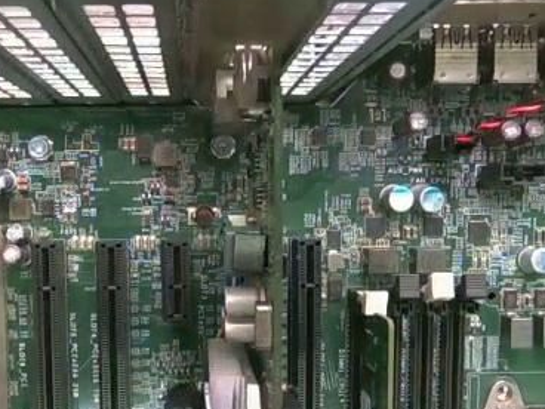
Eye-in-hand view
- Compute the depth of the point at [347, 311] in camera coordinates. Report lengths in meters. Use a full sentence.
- The distance between the camera and the point at [347, 311] comes out to 0.193 meters.
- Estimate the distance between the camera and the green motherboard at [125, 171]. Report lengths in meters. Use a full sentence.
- The green motherboard at [125, 171] has a depth from the camera of 0.184 meters.
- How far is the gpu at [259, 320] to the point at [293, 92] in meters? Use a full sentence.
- Going straight from the gpu at [259, 320] to the point at [293, 92] covers 0.075 meters.
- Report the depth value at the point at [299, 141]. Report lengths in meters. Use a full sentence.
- The point at [299, 141] sits 0.192 meters from the camera.
